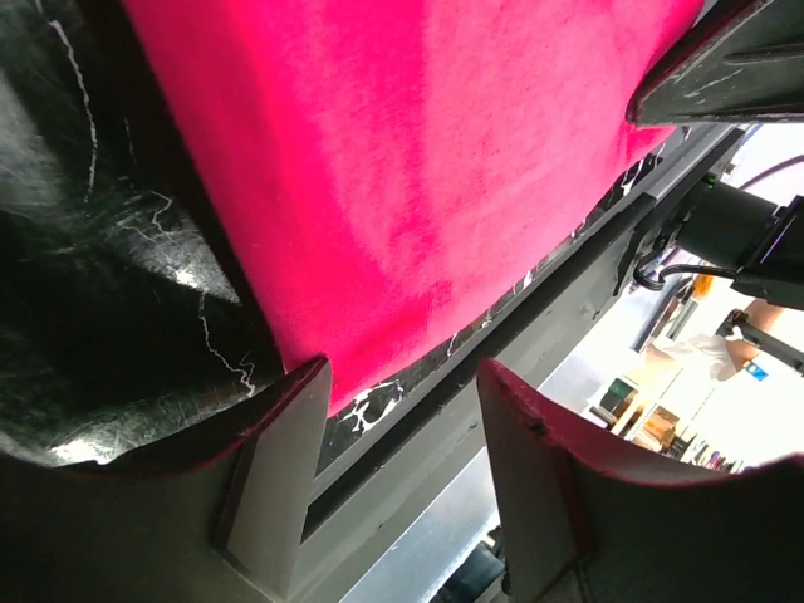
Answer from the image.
Q: The distance from the gripper fingertips to the pink cloth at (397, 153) is what? Reply in plain English.
A: The pink cloth lies roughly 2.5 inches from the fingertips.
